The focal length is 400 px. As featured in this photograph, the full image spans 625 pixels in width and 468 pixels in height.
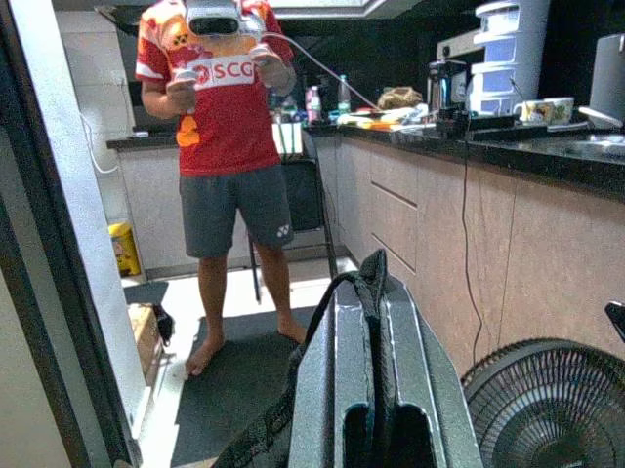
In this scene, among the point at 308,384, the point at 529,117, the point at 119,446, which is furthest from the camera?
the point at 529,117

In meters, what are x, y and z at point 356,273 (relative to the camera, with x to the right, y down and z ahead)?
(0.011, 0.011, 0.102)

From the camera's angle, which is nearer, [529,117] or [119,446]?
[119,446]

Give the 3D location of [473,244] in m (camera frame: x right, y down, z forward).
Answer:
(0.404, 0.037, 1.023)

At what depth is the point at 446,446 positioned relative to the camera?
0.209 feet

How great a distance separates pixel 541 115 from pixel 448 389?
1475 millimetres

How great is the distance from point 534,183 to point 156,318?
4.047 ft

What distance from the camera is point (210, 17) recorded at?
1.081 meters

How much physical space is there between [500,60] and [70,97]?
4.294ft

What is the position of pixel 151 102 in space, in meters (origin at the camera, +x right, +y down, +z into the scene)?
(-0.484, -0.376, 1.180)

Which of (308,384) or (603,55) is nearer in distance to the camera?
(308,384)

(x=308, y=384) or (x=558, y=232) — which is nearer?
(x=308, y=384)

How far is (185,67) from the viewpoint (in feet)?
3.732

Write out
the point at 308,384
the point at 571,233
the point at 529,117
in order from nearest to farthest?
the point at 308,384 < the point at 571,233 < the point at 529,117

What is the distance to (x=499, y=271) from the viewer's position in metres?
0.928

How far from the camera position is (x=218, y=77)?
3.783ft

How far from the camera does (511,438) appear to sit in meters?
0.534

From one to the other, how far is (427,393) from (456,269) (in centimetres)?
111.1

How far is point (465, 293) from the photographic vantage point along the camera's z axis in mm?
1086

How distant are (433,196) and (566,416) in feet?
2.451

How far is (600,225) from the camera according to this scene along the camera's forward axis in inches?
25.52

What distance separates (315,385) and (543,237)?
0.837 meters

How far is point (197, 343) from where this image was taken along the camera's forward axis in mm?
1517
